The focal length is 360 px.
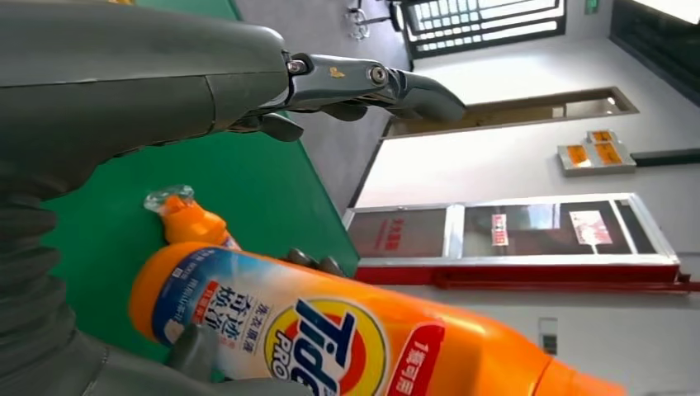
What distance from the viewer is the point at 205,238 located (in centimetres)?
44.1
